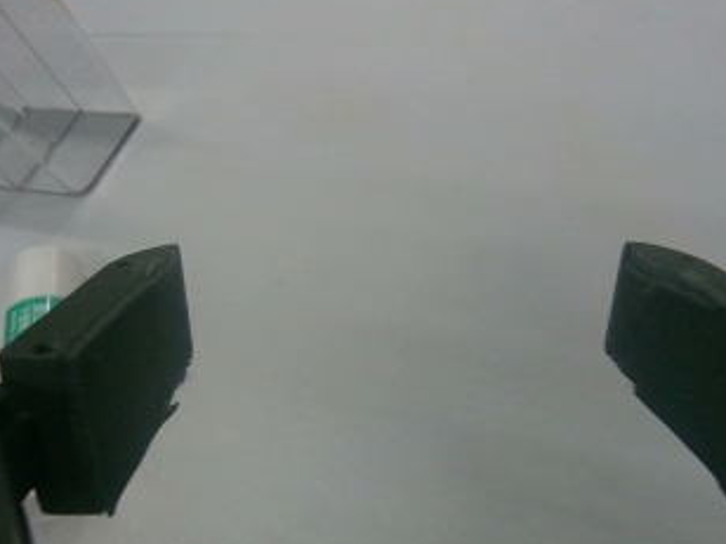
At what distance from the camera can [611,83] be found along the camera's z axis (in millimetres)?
223

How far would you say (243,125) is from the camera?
254mm

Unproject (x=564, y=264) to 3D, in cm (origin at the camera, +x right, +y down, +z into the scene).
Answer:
(7.0, -0.2, 17.8)

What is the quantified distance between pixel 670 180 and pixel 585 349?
0.079 meters

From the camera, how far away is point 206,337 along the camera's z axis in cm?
18.9

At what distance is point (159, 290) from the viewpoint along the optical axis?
0.083 metres

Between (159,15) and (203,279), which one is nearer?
(203,279)

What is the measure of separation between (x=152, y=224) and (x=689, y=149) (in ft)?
0.730

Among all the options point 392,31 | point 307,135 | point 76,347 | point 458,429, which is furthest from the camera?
point 392,31

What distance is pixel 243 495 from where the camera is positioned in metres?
0.155

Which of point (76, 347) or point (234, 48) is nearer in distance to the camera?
point (76, 347)

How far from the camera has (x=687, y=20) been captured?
237 millimetres

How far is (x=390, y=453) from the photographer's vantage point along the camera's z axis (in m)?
0.154

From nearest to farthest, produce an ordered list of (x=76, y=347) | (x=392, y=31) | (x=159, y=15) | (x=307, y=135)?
(x=76, y=347), (x=307, y=135), (x=392, y=31), (x=159, y=15)

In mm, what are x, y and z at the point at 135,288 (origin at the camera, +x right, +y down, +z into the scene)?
(-35, 3, 78)

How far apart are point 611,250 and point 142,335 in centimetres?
15.7

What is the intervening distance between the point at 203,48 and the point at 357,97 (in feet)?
0.372

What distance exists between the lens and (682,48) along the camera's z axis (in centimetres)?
22.7

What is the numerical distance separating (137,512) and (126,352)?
11.2cm

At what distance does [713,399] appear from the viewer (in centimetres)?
7.4

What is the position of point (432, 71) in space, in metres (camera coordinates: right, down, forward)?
(0.034, -0.097, 0.249)

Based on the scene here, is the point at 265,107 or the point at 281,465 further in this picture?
the point at 265,107

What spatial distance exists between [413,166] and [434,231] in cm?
3.7
